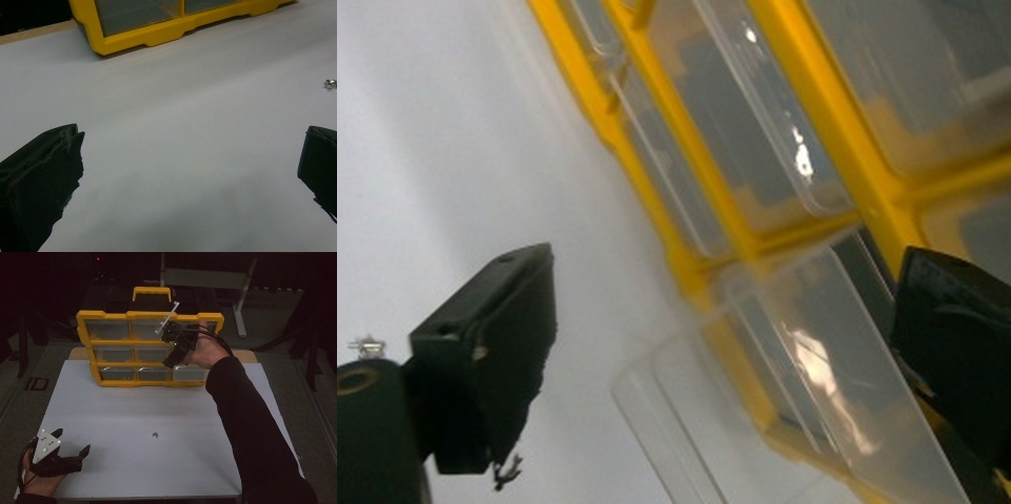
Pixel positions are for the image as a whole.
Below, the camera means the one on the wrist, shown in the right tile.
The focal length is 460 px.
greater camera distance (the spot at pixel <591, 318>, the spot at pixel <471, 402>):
the spot at pixel <591, 318>
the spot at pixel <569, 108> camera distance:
13.0 inches
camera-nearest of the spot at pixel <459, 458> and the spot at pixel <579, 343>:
the spot at pixel <459, 458>
